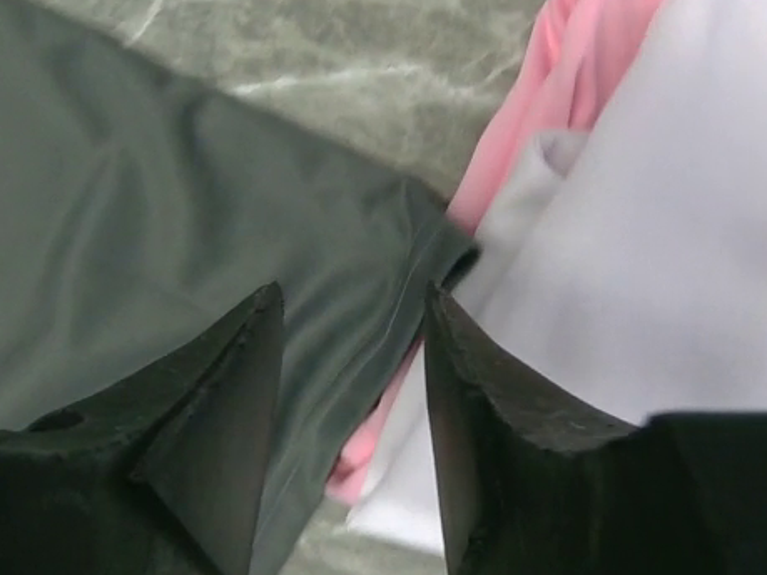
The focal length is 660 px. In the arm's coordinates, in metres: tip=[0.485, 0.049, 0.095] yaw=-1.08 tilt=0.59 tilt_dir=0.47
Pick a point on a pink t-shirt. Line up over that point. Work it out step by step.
Pink t-shirt: at (600, 5)
Where the gripper would land: (357, 206)
Error right in the picture ≈ 0.070 m
Error up in the picture ≈ 0.066 m
Picture right, in the arm's axes = (cos(yaw), sin(yaw)) = (cos(-1.08), sin(-1.08)) = (0.471, -0.882)
Picture up, in the arm's axes = (-sin(yaw), cos(yaw)) = (0.882, 0.471)
Move = error right × picture right + error up × picture up = 0.070 × (0.471, -0.882) + 0.066 × (0.882, 0.471) = (0.091, -0.031) m
Target = tip + move = (0.485, 0.049) + (0.091, -0.031) = (0.576, 0.018) m
Length of the move = √(0.091² + (-0.031)²) = 0.096 m
Lined up already (within 0.02 m)? 0.096 ≥ 0.02, so no
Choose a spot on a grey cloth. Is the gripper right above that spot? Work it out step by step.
Grey cloth: at (50, 206)
Where the gripper would land: (357, 206)
Error right in the picture ≈ -0.105 m
Error up in the picture ≈ 0.001 m
Picture right, in the arm's axes = (cos(yaw), sin(yaw)) = (cos(-1.08), sin(-1.08)) = (0.471, -0.882)
Picture up, in the arm's axes = (-sin(yaw), cos(yaw)) = (0.882, 0.471)
Move = error right × picture right + error up × picture up = -0.105 × (0.471, -0.882) + 0.001 × (0.882, 0.471) = (-0.049, 0.093) m
Target = tip + move = (0.485, 0.049) + (-0.049, 0.093) = (0.436, 0.142) m
Length of the move = √((-0.049)² + 0.093²) = 0.105 m
Lined up (within 0.02 m)? 0.105 ≥ 0.02, so no
